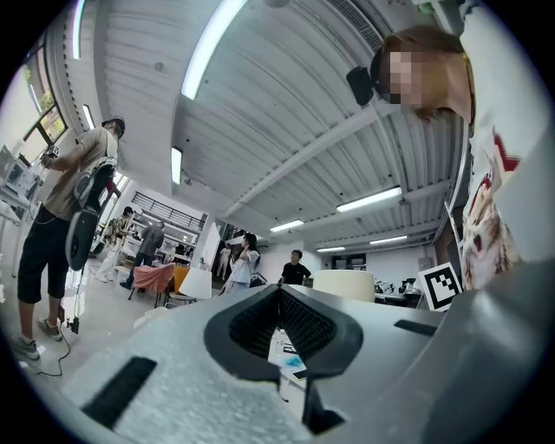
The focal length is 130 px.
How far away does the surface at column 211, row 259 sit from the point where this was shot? around 5.99 metres
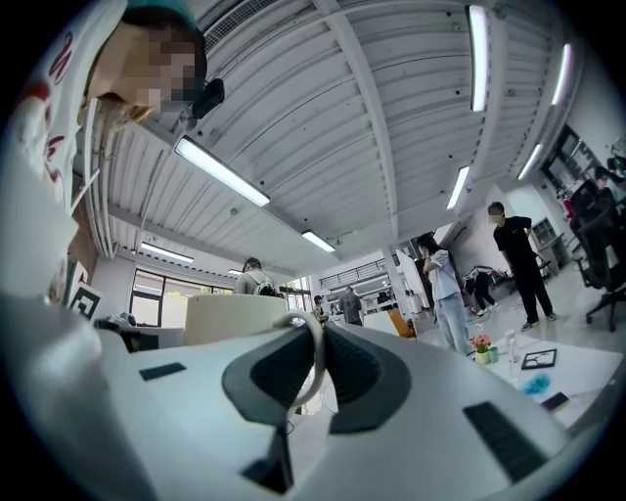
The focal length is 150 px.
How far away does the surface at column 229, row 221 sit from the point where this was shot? around 2.58 metres
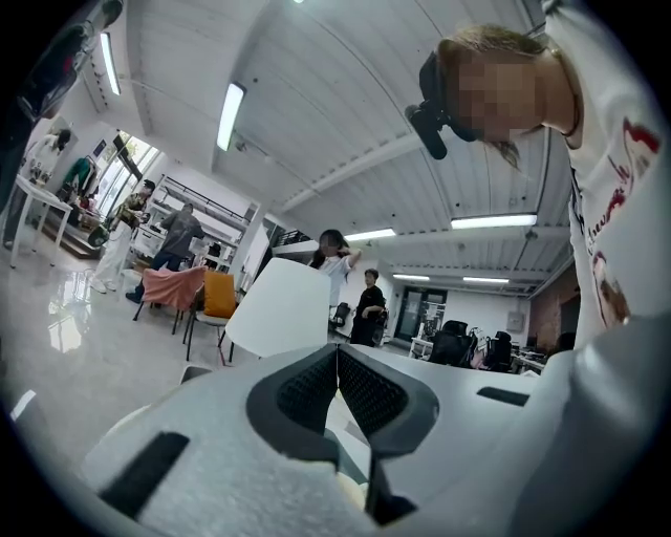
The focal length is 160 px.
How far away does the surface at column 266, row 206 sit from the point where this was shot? around 3.62 metres
